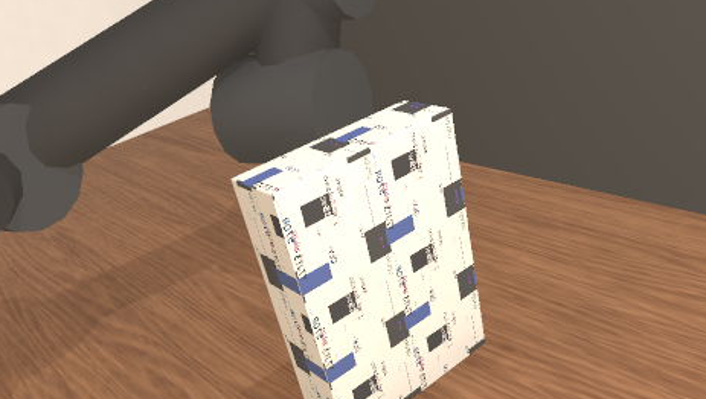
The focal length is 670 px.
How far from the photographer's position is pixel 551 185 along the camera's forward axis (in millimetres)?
822

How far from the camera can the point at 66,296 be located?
82.9 centimetres

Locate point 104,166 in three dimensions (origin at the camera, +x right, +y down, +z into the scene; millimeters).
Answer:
(-449, -56, 1263)

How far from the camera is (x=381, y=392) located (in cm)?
50.8

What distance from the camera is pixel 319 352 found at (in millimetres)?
461

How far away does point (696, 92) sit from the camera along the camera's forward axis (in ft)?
2.276

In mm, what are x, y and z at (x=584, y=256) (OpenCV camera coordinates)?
(234, 58, 664)

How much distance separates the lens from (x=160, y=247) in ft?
2.945

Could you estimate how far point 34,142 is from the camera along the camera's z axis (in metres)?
0.580

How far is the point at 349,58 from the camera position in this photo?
2.089 feet

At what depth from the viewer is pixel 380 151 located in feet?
1.496

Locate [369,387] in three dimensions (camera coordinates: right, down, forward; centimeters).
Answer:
(1.3, 14.2, 49.9)

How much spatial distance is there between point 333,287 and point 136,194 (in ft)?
2.379
